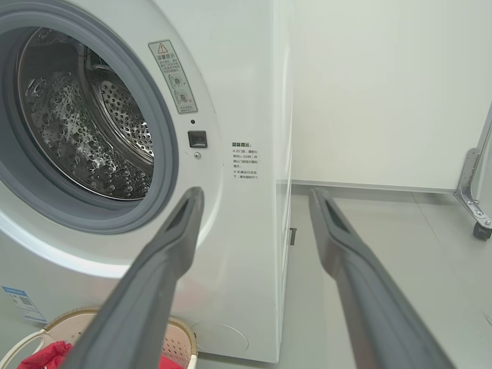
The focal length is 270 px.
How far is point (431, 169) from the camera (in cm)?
85.3
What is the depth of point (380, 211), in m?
0.884
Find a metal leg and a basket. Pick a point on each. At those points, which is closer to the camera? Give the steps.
Metal leg: pixel (484, 226), depth ≈ 73.2 cm
Basket: pixel (66, 326), depth ≈ 44.7 cm
Depths: 44.7 < 73.2
Answer: basket
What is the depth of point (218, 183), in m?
0.316
